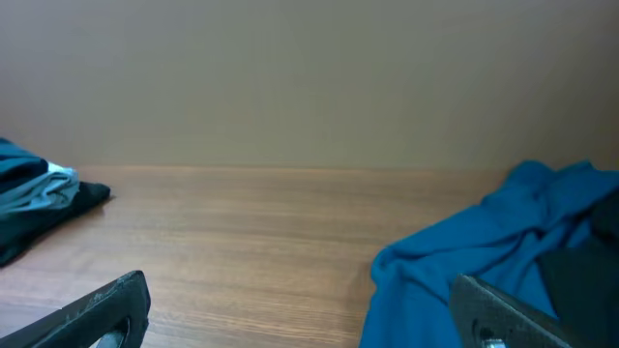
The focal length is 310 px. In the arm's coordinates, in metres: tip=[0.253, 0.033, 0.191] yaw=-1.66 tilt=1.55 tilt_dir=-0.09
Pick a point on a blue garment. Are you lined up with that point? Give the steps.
Blue garment: pixel (527, 220)
Spot straight below the gripper: below the picture
Offset right in the picture ≈ 0.263 m
Offset up in the picture ≈ 0.255 m
Picture right, in the arm's axes = (cos(yaw), sin(yaw)) = (cos(-1.66), sin(-1.66)) = (-0.089, -0.996)
Picture up, in the arm's axes = (-sin(yaw), cos(yaw)) = (0.996, -0.089)
Move = offset right · picture right + offset up · picture up = 0.263 · (-0.089, -0.996) + 0.255 · (0.996, -0.089) = (0.231, -0.285) m
Goal = tip + move = (0.253, 0.033) + (0.231, -0.285) = (0.484, -0.252) m
Distance to move = √(0.231² + (-0.285)²) = 0.367 m
Lined up (within 0.02 m)? 0.367 ≥ 0.02, so no
